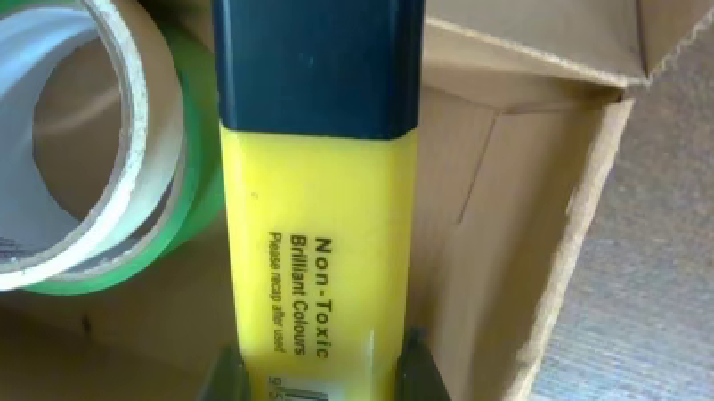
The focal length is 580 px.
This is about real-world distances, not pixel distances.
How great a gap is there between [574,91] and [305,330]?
3.18 inches

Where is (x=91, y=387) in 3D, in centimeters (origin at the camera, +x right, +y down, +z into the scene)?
(-9.1, 6.4, 19.8)

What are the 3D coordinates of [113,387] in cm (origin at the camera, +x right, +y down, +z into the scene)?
(-8.6, 6.5, 20.2)

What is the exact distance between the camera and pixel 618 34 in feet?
0.358

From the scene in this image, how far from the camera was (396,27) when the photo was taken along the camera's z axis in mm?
61

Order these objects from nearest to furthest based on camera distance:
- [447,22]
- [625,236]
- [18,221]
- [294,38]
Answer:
[294,38] < [447,22] < [18,221] < [625,236]

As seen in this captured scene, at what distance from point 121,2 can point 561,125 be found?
0.358 feet

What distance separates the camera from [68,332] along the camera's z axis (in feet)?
0.730

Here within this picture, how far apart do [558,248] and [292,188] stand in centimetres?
6.3

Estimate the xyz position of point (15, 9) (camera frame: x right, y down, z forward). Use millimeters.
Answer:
(-100, -55, 159)

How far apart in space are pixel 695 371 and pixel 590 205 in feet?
0.480

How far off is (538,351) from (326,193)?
6.5cm

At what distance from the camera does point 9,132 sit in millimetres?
197

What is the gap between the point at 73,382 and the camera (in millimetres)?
198

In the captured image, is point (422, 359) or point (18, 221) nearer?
point (422, 359)

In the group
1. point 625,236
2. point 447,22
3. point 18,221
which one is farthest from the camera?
point 625,236

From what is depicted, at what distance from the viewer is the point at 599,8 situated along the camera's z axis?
11.2 centimetres

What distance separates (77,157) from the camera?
0.214m

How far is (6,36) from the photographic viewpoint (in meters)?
0.169

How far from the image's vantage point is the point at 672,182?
0.682 feet

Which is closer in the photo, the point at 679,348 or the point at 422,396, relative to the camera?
the point at 422,396

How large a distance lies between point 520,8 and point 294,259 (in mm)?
69

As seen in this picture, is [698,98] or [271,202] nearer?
[271,202]
